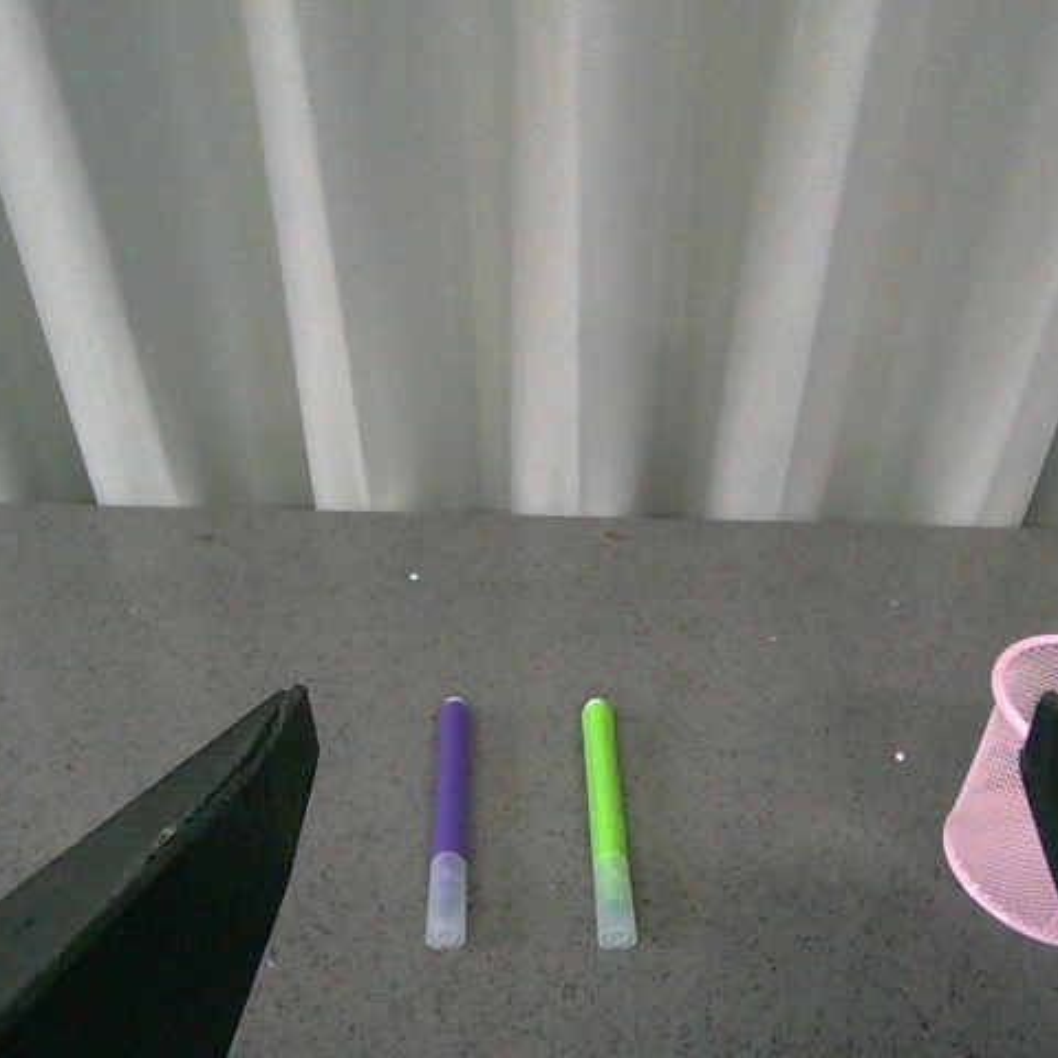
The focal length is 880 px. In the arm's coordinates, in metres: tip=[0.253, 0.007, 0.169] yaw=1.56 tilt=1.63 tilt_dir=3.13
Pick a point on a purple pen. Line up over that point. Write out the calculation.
Purple pen: pixel (452, 765)
Where the gripper would land: below the image
Error right in the image ≈ -0.064 m
Error up in the image ≈ 0.248 m
Image right, in the arm's axes = (cos(yaw), sin(yaw)) = (cos(1.56), sin(1.56)) = (0.011, 1.000)
Image up, in the arm's axes = (-sin(yaw), cos(yaw)) = (-1.000, 0.011)
Move = error right × image right + error up × image up = -0.064 × (0.011, 1.000) + 0.248 × (-1.000, 0.011) = (-0.249, -0.061) m
Target = tip + move = (0.253, 0.007) + (-0.249, -0.061) = (0.004, -0.054) m
Distance to move = √((-0.249)² + (-0.061)²) = 0.256 m
Lined up to begin with (within 0.02 m)? 0.256 ≥ 0.02, so no
